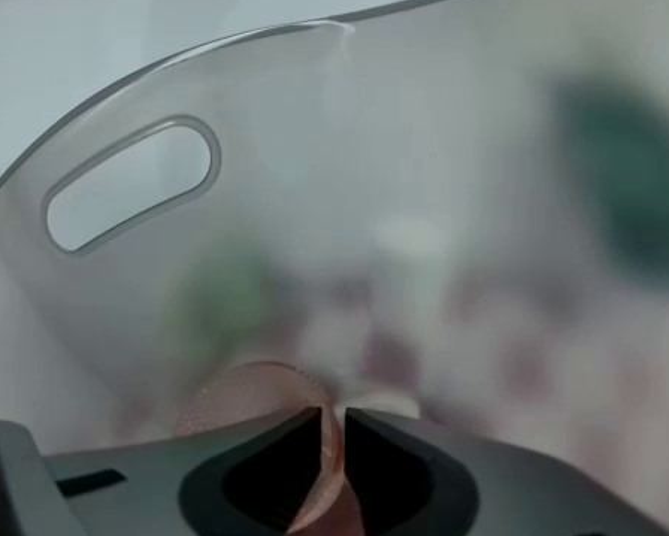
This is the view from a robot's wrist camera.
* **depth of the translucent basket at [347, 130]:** 18.2 cm
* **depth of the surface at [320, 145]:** 18.0 cm
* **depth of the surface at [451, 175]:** 18.3 cm
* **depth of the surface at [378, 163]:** 18.2 cm
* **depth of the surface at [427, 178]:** 18.3 cm
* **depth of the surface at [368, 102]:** 18.4 cm
